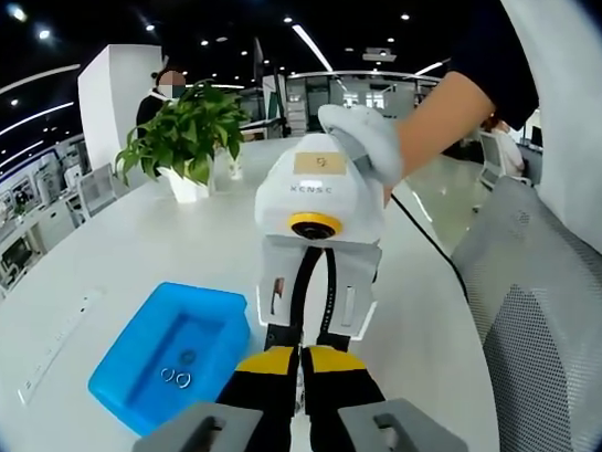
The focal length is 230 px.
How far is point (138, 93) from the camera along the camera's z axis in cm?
221.1

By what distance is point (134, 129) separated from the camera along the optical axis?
0.501 metres

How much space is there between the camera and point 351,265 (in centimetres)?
15.3

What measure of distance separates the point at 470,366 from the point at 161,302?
352mm

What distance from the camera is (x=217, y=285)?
311 millimetres

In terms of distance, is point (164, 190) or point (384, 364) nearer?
point (384, 364)

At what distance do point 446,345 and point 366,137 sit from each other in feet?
0.737

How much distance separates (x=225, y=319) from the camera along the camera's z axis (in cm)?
23.7

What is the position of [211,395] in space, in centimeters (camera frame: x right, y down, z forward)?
(-7.6, 14.1, 14.7)

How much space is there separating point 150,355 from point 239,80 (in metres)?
5.726

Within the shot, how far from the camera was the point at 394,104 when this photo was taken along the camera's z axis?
199.37 inches

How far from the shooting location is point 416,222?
41.4cm

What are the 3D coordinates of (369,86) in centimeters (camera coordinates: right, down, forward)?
(173.8, -357.9, 501.4)

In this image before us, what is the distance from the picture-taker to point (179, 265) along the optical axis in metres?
0.360

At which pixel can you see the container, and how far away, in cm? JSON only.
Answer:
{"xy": [179, 346], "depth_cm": 21.5}

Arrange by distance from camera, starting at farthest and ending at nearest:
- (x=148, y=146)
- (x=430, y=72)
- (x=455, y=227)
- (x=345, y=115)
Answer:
(x=430, y=72) → (x=455, y=227) → (x=148, y=146) → (x=345, y=115)

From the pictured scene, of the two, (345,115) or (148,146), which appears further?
(148,146)

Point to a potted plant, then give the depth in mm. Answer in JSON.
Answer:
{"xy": [186, 142], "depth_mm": 498}

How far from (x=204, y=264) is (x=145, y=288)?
0.372 ft
